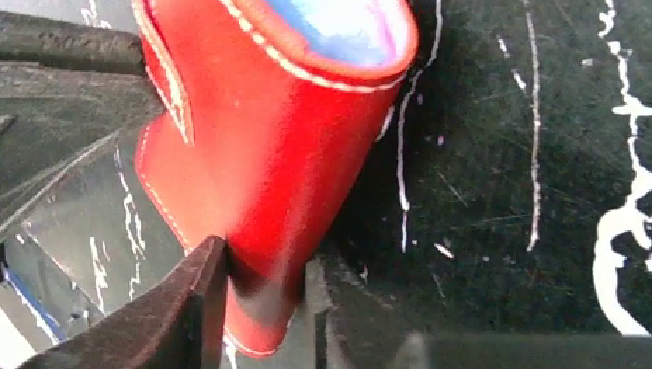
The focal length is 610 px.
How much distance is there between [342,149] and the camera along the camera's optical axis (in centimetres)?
10.6

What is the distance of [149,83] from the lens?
150 millimetres

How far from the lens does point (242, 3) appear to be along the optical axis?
0.10 m

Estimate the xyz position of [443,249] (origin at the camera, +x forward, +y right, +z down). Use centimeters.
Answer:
(12.5, 2.4, 1.3)

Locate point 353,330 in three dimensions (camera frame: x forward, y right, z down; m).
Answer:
(0.085, 0.004, 0.020)

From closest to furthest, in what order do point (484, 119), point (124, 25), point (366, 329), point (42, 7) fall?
point (366, 329) → point (484, 119) → point (124, 25) → point (42, 7)

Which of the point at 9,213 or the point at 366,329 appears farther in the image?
the point at 9,213

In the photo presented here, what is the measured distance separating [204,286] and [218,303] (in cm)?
2.2

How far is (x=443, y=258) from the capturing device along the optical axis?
126 mm

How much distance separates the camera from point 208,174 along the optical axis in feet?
0.45

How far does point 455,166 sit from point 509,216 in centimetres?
1.3

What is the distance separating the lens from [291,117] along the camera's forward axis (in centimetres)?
10.1

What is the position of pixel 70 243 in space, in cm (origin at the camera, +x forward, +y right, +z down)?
(28.8, -12.4, 2.8)

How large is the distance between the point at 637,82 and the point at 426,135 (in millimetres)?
39

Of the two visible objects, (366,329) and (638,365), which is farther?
(366,329)

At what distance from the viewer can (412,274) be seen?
0.439 feet

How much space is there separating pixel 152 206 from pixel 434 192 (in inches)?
4.87

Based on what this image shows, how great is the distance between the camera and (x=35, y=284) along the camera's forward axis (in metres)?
0.37

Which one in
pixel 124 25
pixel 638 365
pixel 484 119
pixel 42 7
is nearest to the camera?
pixel 638 365

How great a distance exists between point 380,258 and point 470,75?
50 mm

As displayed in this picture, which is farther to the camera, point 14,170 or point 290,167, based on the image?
point 14,170

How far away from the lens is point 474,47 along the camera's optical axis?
0.345ft

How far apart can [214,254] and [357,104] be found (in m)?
0.05
